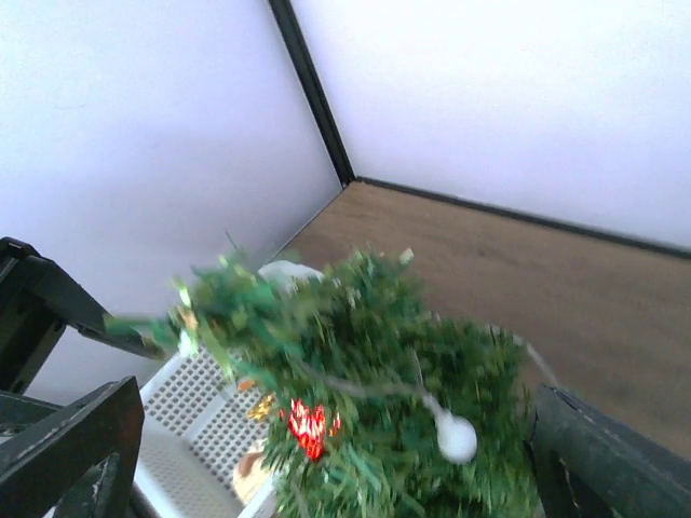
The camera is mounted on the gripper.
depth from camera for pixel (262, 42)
Its depth is about 797 millimetres.
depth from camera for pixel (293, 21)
Its depth is about 793 millimetres.
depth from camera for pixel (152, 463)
Its depth is about 534 millimetres.
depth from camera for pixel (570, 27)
Its depth is about 510 millimetres.
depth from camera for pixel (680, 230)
Its depth is about 603 millimetres.
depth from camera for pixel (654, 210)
Its depth is about 608 millimetres.
